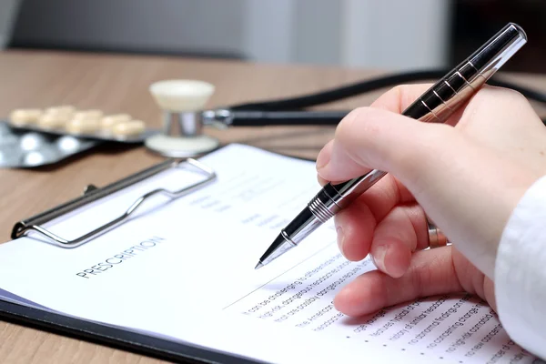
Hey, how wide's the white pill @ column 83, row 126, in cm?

0.8 cm

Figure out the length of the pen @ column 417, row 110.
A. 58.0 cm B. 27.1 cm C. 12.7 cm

C. 12.7 cm

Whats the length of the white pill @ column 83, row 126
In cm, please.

1.8 cm

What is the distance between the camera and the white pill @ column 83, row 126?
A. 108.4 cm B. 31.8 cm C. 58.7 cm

C. 58.7 cm

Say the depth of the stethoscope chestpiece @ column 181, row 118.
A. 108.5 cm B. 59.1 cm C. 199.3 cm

B. 59.1 cm

